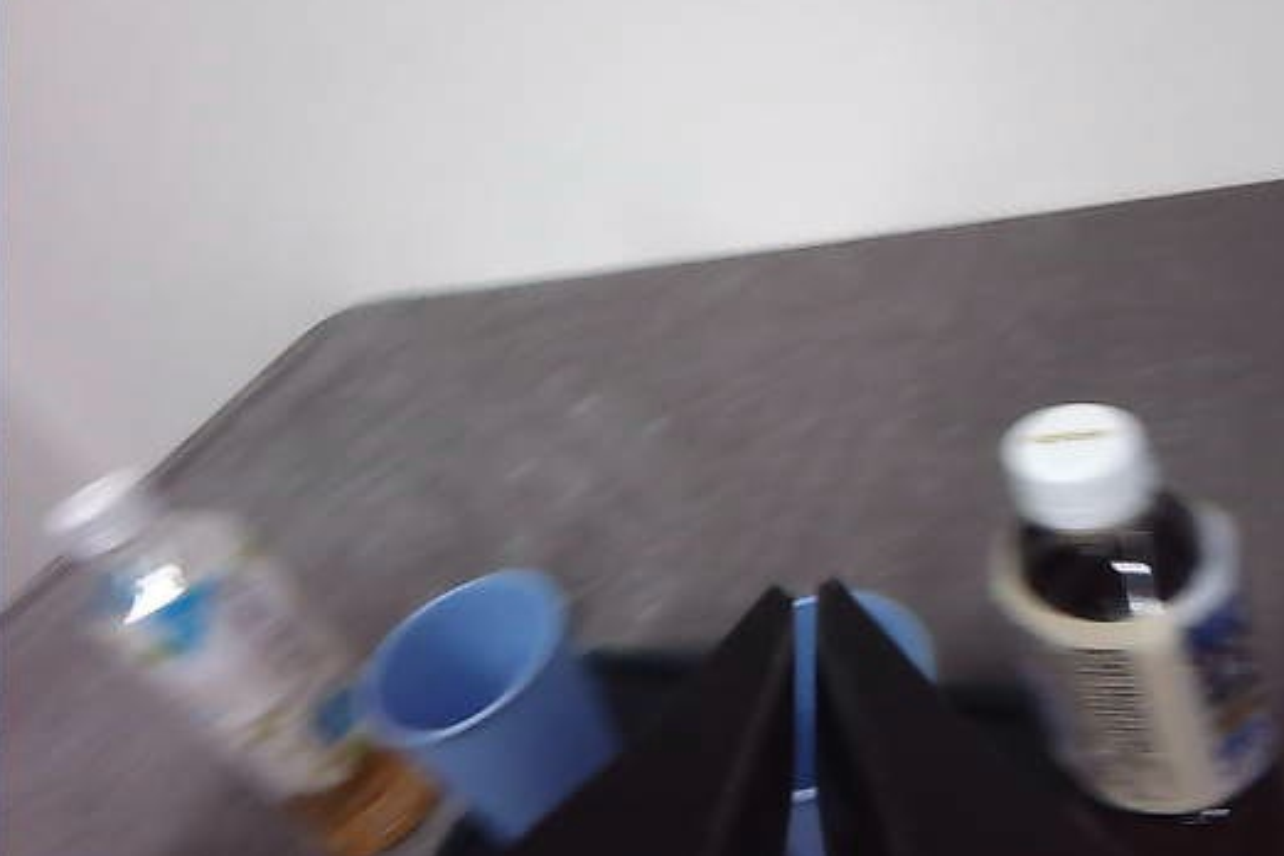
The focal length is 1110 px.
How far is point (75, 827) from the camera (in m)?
0.605
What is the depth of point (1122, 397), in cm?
59.9
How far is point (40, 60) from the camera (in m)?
0.987
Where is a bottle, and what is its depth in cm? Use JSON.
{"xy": [193, 606], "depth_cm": 44.2}
